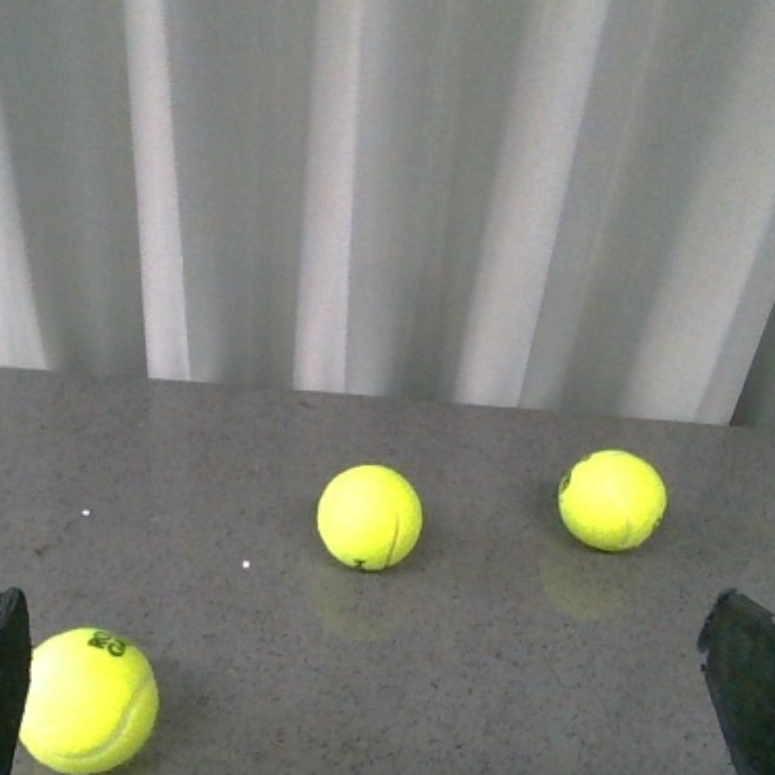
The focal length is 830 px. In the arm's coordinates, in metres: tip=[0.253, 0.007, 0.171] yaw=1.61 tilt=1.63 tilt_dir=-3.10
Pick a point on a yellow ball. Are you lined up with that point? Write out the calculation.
Yellow ball: at (90, 701)
Going straight down, the gripper lands: below the image
Error right in the image ≈ -0.089 m
Error up in the image ≈ 0.196 m
Image right, in the arm's axes = (cos(yaw), sin(yaw)) = (cos(1.61), sin(1.61)) = (-0.039, 0.999)
Image up, in the arm's axes = (-sin(yaw), cos(yaw)) = (-0.999, -0.039)
Move = error right × image right + error up × image up = -0.089 × (-0.039, 0.999) + 0.196 × (-0.999, -0.039) = (-0.192, -0.097) m
Target = tip + move = (0.253, 0.007) + (-0.192, -0.097) = (0.061, -0.090) m
Distance to move = √((-0.192)² + (-0.097)²) = 0.215 m
Lined up (within 0.02 m)? 0.215 ≥ 0.02, so no
